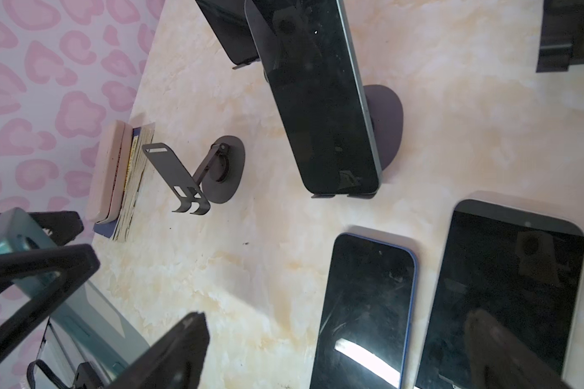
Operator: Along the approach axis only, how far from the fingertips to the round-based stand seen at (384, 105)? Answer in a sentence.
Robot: The approach depth from the fingertips to the round-based stand seen at (384, 105) is about 18.2 cm.
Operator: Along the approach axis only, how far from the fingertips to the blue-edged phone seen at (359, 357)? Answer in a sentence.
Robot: The approach depth from the fingertips to the blue-edged phone seen at (359, 357) is about 6.3 cm.
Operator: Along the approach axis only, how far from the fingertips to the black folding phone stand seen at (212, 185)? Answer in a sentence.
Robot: The approach depth from the fingertips to the black folding phone stand seen at (212, 185) is about 25.3 cm.
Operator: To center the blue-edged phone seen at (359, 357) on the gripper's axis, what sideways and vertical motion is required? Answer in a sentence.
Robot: It's 2.1 cm to the right and 12.1 cm down in the gripper's frame.
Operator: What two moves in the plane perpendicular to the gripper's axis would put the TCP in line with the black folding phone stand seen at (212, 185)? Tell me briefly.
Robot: You'd move 15.3 cm to the left and 9.4 cm down.
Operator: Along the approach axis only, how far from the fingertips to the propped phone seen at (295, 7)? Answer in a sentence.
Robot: The approach depth from the fingertips to the propped phone seen at (295, 7) is about 13.7 cm.
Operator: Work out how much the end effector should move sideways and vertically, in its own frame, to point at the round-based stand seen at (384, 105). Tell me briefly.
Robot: Move 4.8 cm to the right and 2.2 cm up.
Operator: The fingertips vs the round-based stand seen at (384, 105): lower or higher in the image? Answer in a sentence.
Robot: In the image, the fingertips appear lower than the round-based stand seen at (384, 105).
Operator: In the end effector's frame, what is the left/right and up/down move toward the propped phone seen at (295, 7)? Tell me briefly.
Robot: You'd move 2.1 cm to the left and 9.2 cm up.
